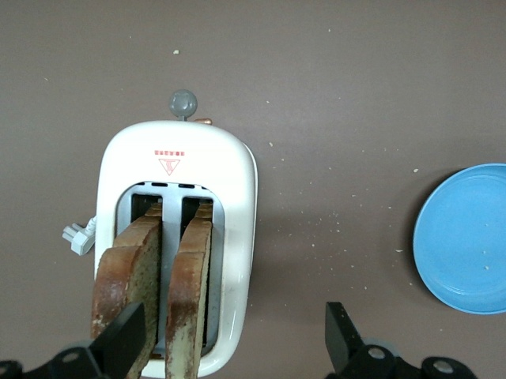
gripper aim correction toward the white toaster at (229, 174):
left by 1.1 cm, then up by 7.0 cm
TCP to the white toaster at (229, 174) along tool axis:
8.8 cm
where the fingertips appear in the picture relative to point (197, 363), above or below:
above
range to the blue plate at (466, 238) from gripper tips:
38.2 cm
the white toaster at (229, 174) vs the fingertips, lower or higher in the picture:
higher
